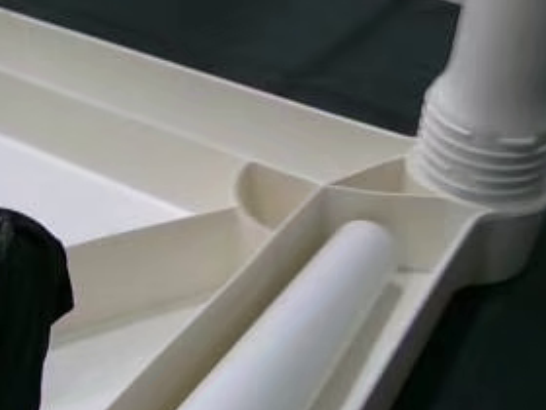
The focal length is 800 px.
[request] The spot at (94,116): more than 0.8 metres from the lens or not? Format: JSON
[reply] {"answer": false}
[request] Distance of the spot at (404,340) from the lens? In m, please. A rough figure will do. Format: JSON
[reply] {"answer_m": 0.23}
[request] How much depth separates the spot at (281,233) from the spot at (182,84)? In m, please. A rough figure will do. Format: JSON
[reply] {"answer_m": 0.10}
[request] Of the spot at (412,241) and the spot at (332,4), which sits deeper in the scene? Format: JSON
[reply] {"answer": "spot at (332,4)"}
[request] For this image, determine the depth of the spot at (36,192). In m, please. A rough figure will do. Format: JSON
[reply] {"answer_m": 0.32}
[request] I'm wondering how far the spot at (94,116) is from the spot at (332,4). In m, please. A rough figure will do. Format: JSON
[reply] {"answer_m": 0.26}
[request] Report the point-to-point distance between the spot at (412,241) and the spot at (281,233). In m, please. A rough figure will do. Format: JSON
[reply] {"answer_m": 0.05}
